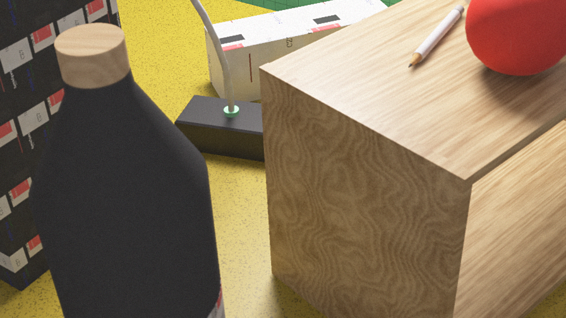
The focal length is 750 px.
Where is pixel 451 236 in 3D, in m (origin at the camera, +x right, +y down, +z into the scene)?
(0.099, 0.045, 0.443)

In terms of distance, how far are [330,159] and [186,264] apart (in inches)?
6.50

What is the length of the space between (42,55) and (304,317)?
288 millimetres

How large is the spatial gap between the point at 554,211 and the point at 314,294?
0.794 ft

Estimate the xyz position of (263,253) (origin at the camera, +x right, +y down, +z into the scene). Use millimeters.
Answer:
(-17, 83, 662)

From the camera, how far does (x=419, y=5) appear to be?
1.938 ft

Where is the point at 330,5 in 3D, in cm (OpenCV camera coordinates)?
(5.5, -18.1, 88.8)

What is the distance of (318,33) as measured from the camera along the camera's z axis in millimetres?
840

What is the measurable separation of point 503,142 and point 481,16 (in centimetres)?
8.7

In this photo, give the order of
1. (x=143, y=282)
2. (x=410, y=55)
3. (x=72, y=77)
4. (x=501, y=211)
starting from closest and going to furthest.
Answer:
(x=72, y=77), (x=143, y=282), (x=410, y=55), (x=501, y=211)

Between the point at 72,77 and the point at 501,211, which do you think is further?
the point at 501,211

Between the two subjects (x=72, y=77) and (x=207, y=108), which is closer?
(x=72, y=77)

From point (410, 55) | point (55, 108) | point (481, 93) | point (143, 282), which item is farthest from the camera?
point (55, 108)

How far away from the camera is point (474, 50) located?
1.611 ft

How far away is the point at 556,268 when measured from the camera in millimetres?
623

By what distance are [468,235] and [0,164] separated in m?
0.391

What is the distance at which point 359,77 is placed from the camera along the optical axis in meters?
0.507

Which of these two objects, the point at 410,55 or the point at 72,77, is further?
the point at 410,55

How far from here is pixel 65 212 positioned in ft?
1.118

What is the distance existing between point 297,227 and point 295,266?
4.5cm

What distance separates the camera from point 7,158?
1.889 feet

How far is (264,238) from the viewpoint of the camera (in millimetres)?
677

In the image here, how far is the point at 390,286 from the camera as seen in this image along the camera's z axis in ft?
1.687
